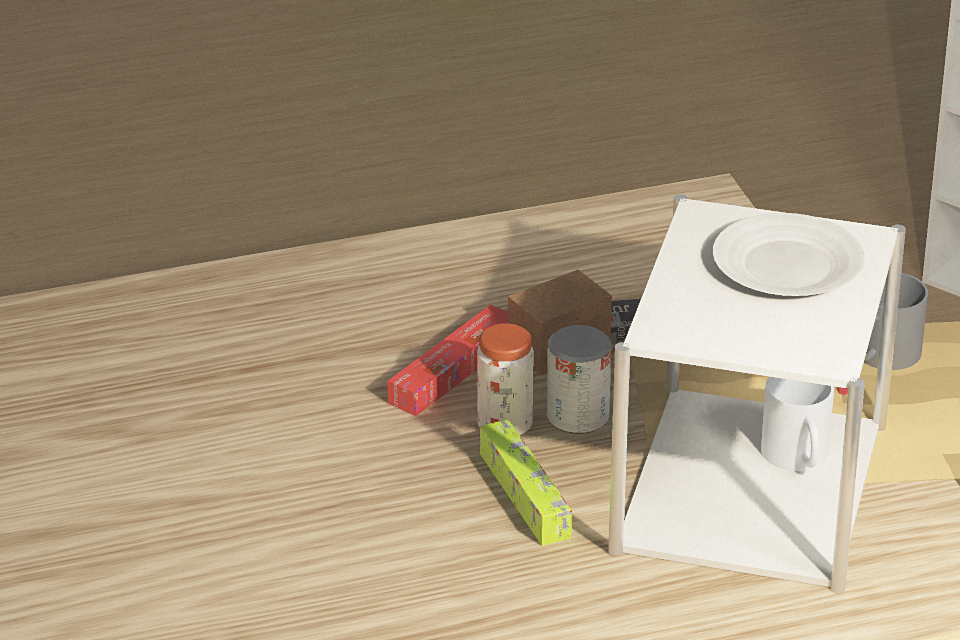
- Distance, the box seen at (559, 310) to the mug seen at (796, 423) (meters)? Roughly is fine. Reply in plain English.
- The Euclidean distance from the box seen at (559, 310) to the mug seen at (796, 423) measures 0.3 m.
- Find out if the mug seen at (796, 423) is farther than 6 m from the camera
Reply YES or NO.
- NO
- Give the depth of the can seen at (578, 379) relative to the camera. (Unit: meters) Roughly is fine. Reply in plain English.
- The can seen at (578, 379) is at a depth of 3.3 m.
- i need the depth for the box seen at (559, 310)
(Unit: meters) Roughly is fine. Reply in plain English.
- The depth at the box seen at (559, 310) is 3.5 m.
- Could you estimate how far the jar seen at (505, 376) is from the camera (meters)? Roughly is fine. Reply in plain English.
- The z-distance from the camera to the jar seen at (505, 376) is 3.3 m.
- What distance is the spot at (914, 339) from the camera at (meters)? Roughly is fine. Reply in plain English.
- The depth of the spot at (914, 339) is 3.5 m.
- camera to the spot at (106, 556) distance pls
(Unit: meters) Roughly is fine. Reply in plain English.
- The z-distance from the camera to the spot at (106, 556) is 3.2 m.
- Which is farther from the spot the photo was taken from, the spot at (798, 411) or the spot at (33, 211)? Reply in plain English.
- Out of the spot at (798, 411) and the spot at (33, 211), the one further from the camera is the spot at (33, 211).
